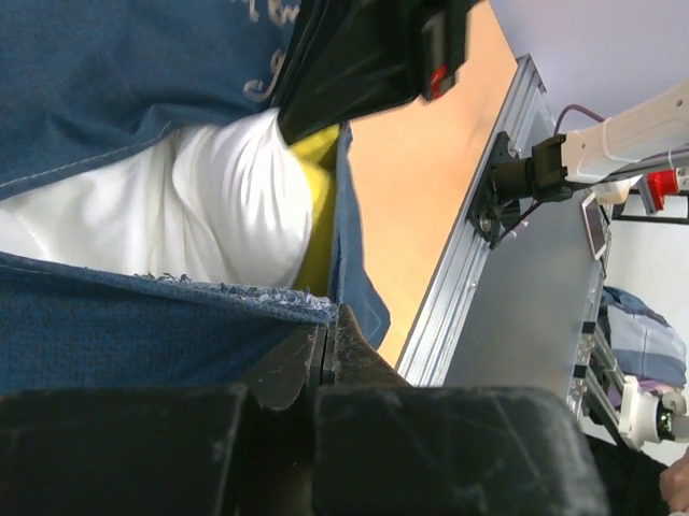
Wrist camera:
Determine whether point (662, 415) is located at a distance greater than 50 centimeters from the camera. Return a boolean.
true
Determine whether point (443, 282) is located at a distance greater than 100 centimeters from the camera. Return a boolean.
false
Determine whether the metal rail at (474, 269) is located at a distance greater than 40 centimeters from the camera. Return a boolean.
true
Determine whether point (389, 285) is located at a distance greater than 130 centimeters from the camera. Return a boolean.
false
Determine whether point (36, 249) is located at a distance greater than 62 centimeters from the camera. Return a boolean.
false
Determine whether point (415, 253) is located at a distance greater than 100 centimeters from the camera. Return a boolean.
false
